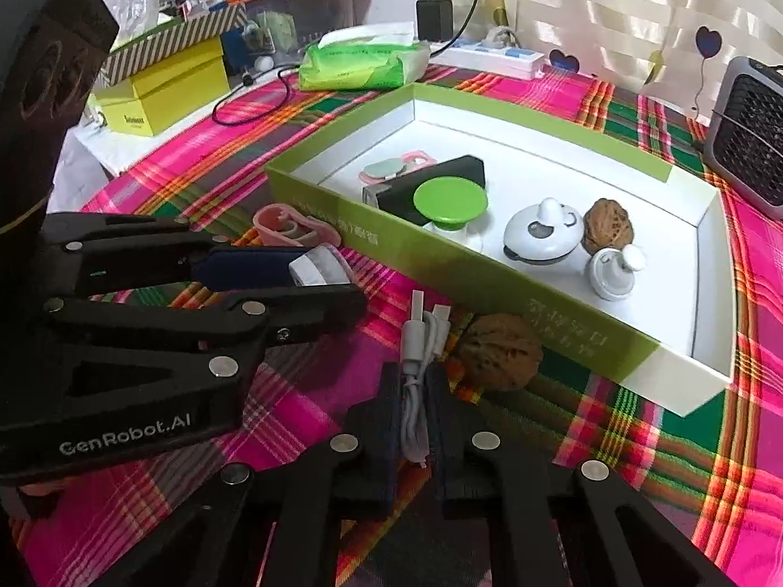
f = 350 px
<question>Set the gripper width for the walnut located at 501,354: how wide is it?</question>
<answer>0.029 m</answer>
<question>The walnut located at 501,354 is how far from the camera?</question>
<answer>0.117 m</answer>
